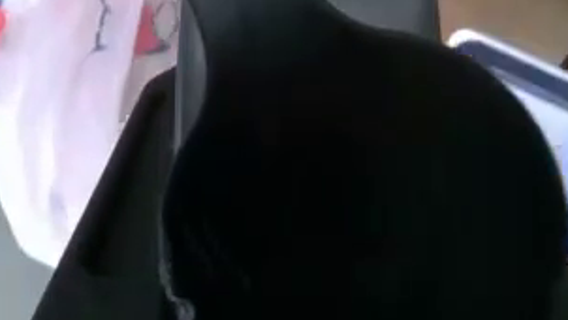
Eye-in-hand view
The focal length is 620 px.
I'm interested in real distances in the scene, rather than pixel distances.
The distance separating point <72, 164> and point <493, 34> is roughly 242 mm.
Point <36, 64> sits 312 mm from the camera.
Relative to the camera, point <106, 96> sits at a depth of 369 mm.
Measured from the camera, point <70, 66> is 338 mm away.
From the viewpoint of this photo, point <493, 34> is 332 mm away.
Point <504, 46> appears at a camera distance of 320 mm.
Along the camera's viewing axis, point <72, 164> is 344 mm out.
